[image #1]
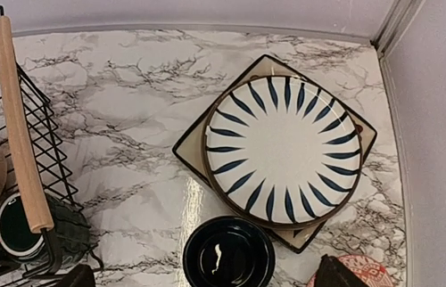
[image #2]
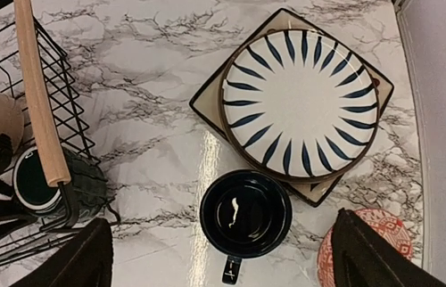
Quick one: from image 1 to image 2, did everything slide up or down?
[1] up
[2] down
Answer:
1
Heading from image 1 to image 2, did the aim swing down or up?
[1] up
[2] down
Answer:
2
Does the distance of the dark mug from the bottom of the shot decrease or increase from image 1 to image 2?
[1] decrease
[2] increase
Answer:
2
